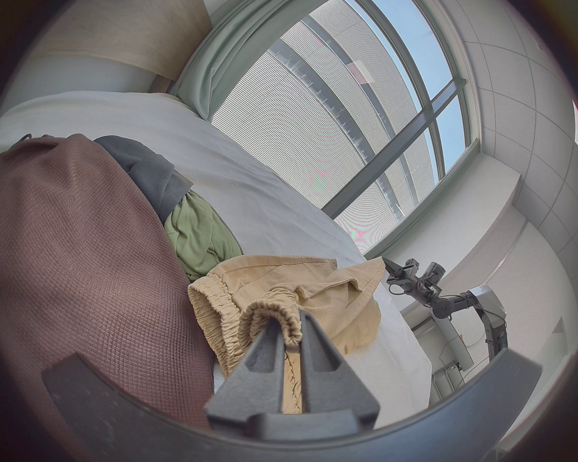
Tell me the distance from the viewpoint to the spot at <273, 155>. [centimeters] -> About 108.5 centimeters
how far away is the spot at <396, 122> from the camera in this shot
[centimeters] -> About 112.4 centimeters
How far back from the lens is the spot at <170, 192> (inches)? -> About 5.9 inches
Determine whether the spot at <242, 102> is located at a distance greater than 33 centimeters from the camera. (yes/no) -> Yes
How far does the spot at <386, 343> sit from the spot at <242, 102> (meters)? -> About 1.371 meters
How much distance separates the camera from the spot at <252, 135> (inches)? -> About 37.1 inches
